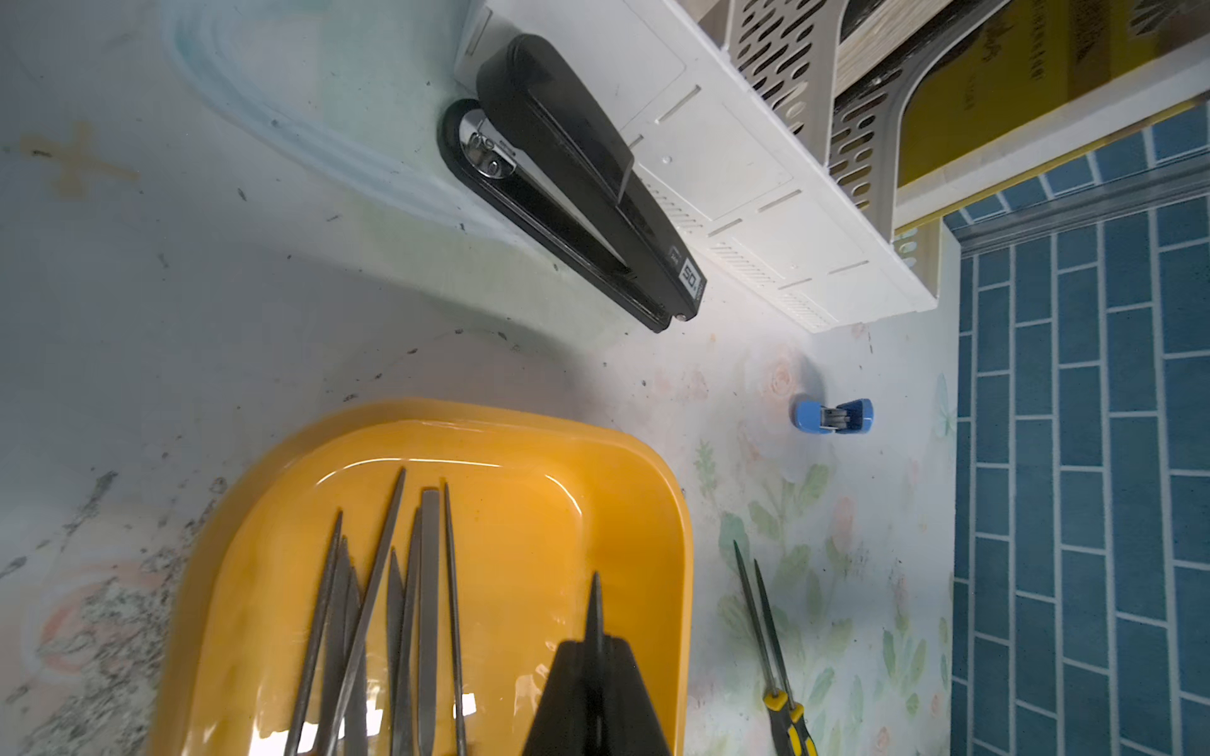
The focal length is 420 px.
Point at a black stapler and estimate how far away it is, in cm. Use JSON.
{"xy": [548, 124], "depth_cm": 15.9}
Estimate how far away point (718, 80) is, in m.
0.175
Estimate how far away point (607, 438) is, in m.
0.160
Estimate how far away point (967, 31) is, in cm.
23.7
